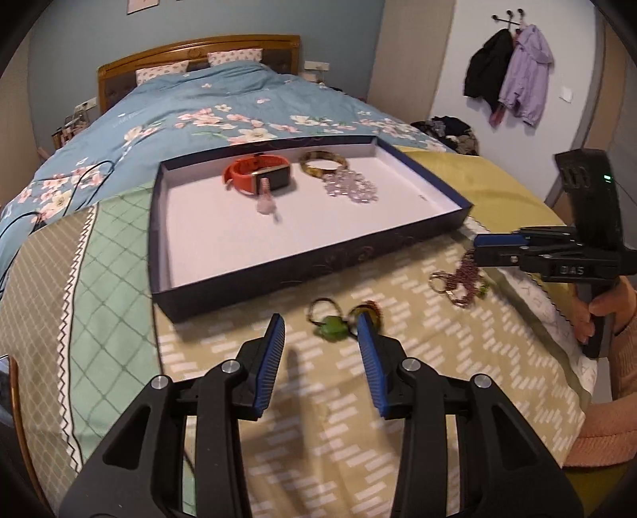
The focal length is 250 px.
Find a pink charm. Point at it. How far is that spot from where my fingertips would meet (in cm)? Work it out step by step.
Where the fingertips would meet: pixel (320, 320), depth ≈ 13.1 cm
Pink charm: pixel (266, 205), depth ≈ 21.4 cm
Ahead = object depth - fingertip depth = 21.4 - 13.1 = 8.3 cm
Right of the fingertips ≈ -4.9 cm
Down from the fingertips ≈ -8.1 cm
Total distance = √(ahead² + right² + down²) = √(8.3² + (-4.9)² + (-8.1)²) = 12.6 cm
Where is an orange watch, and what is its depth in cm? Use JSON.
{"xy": [246, 179], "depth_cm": 22.0}
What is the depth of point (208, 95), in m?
0.944
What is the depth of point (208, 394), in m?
0.060
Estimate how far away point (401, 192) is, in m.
0.279
